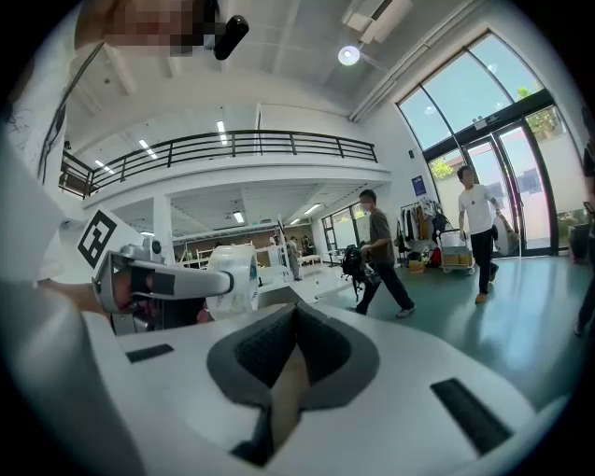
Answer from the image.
- Camera-to-pixel <187, 205> range, in m?
- approximately 2.9 metres
- Find the distance between pixel <353, 133> and the camera. In m, please.
- approximately 3.5 metres
- I want the one farther from the camera, pixel <289, 144> or pixel <233, 167>.
- pixel <289, 144>
- Is the gap between the camera and pixel <418, 158> smaller than 1.6 metres?
- no
- camera to pixel <294, 300> distance pls
In m, please.
- approximately 1.0 metres
